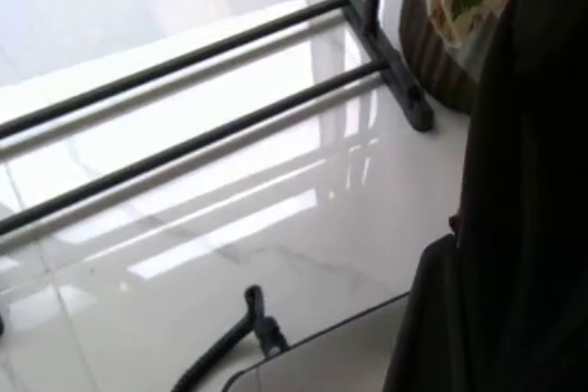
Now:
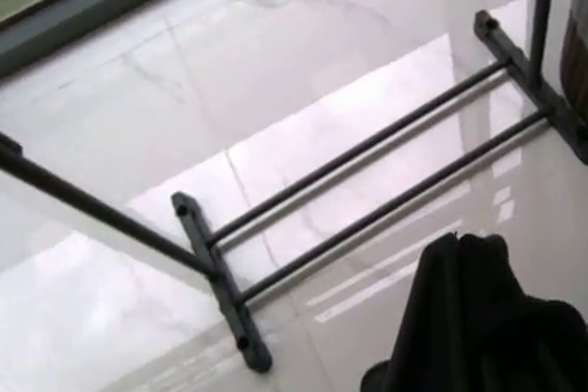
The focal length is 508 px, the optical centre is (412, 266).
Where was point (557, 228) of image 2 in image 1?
[379, 195]
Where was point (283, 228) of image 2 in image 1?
[40, 159]
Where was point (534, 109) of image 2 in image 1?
[367, 59]
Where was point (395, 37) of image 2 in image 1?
out of view
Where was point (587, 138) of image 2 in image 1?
[418, 99]
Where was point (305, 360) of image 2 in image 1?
[53, 328]
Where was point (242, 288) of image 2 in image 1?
out of view
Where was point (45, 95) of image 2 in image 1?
out of view
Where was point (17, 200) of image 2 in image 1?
out of view
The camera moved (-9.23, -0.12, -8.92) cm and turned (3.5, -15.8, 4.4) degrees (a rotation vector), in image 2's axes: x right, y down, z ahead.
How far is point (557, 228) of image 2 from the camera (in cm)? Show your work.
Same point in image 1: (379, 195)
Lens distortion: small
With the camera's turn undone = (379, 195) rotated by (-3.5, 15.8, -4.4) degrees = (516, 223)
Shift in x = 516 − 557 = -41 px
Pixels from centre = 516 − 412 = 104 px
Depth = (focal length × move right − pixels from centre × move ahead) / shift = (508 × (-9.23) − 104 × (-8.92)) / (-41) = (-4688.84 − (-927.68)) / (-41) = -3761.16 / (-41) = 91.7 cm
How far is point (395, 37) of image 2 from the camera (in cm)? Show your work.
Same point in image 1: out of view, so can't triangulate
Depth ≈ 108.5 cm
